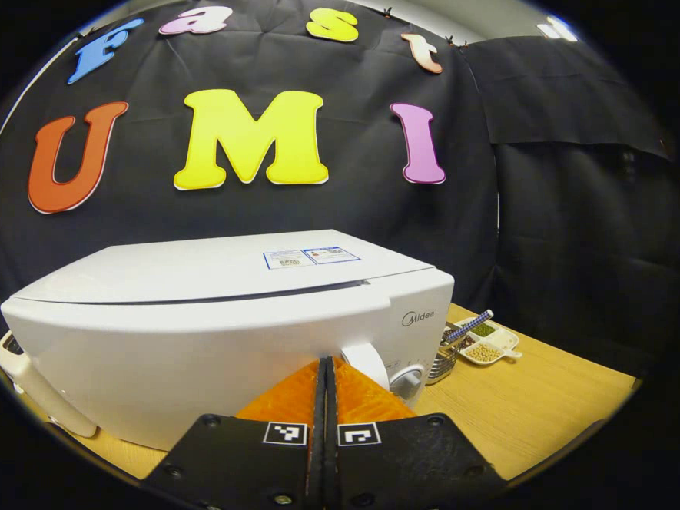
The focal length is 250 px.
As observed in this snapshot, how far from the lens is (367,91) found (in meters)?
0.525

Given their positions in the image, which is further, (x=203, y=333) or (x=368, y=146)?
(x=368, y=146)

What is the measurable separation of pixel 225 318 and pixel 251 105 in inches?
20.82

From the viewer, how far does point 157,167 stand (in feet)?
1.170

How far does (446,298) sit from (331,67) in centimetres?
68.3

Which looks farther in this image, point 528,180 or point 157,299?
point 528,180

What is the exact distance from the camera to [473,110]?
2.185 ft

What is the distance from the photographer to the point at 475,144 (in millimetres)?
681

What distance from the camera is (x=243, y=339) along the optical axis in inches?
4.47

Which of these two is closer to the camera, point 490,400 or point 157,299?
point 157,299

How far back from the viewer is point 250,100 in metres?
0.414

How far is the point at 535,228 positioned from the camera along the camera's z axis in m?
0.669

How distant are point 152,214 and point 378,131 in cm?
56.7

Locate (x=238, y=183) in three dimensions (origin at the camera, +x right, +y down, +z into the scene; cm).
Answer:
(-20.3, -16.3, 44.3)

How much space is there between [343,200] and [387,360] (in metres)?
0.441

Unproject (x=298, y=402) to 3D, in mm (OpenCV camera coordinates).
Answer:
(-18, 75, 91)

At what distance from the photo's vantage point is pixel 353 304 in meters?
0.137

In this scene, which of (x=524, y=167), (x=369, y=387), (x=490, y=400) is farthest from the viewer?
(x=524, y=167)

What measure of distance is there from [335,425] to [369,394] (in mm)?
29

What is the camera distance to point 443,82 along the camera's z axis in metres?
0.610

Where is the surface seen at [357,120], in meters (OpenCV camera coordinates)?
(0.047, -0.382, 0.528)

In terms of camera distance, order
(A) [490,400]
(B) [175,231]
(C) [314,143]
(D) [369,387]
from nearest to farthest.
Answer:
(D) [369,387] → (A) [490,400] → (B) [175,231] → (C) [314,143]
